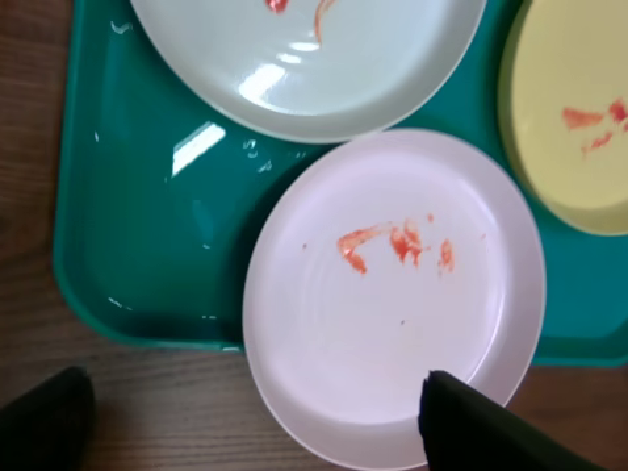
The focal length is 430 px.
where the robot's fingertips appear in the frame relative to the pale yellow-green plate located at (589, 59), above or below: Below.
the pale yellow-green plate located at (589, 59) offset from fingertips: 8.1 inches right / 2.2 inches up / 8.4 inches forward.
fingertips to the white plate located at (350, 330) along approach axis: 5.1 inches.
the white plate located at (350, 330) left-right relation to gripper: Right.
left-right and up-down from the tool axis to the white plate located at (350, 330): 2.2 inches right / 3.4 inches down.
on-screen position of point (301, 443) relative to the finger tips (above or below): Below.
